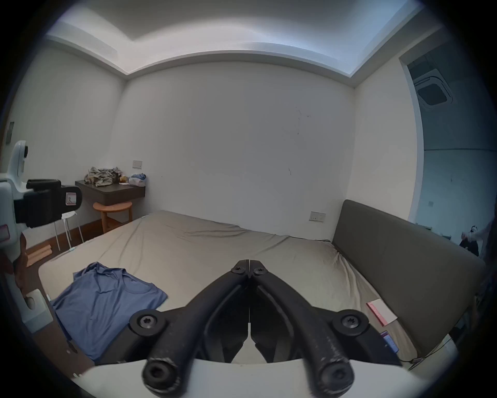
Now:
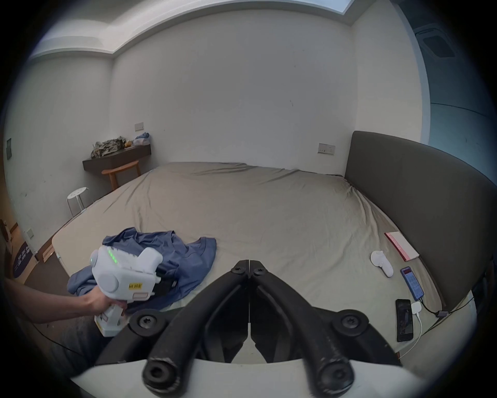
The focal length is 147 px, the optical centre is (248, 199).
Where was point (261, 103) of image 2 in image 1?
[260, 169]
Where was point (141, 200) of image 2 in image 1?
[136, 260]
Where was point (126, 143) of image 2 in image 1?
[122, 177]
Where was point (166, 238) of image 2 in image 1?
hidden
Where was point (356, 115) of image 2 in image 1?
[348, 183]
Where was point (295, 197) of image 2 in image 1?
[287, 272]
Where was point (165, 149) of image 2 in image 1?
[159, 196]
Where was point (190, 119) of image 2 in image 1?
[189, 172]
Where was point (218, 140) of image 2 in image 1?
[214, 199]
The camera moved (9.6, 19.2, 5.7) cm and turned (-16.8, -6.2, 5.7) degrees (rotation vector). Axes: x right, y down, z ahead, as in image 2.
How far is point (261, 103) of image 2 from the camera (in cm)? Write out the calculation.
Match in image 1: (260, 169)
Lens distortion: too large to triangulate
Depth: about 118.0 cm
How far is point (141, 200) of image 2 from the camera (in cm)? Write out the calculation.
Match in image 1: (136, 260)
Lens distortion: too large to triangulate
Depth: about 74.0 cm
